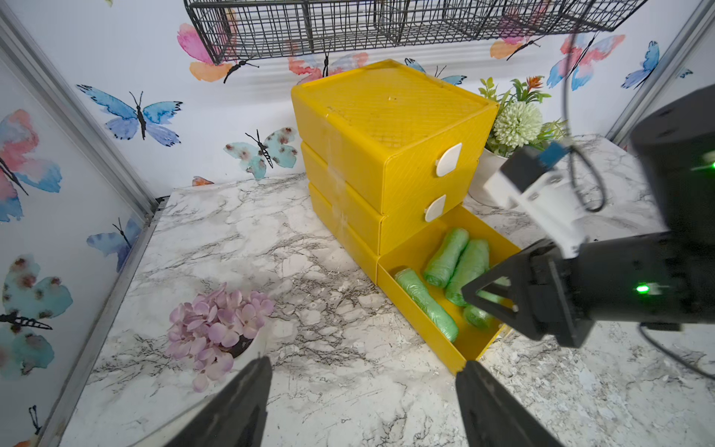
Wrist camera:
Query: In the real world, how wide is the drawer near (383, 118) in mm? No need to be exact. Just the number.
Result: 268
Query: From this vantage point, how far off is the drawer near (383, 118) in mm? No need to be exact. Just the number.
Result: 285
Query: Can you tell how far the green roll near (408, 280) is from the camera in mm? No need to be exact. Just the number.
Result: 352
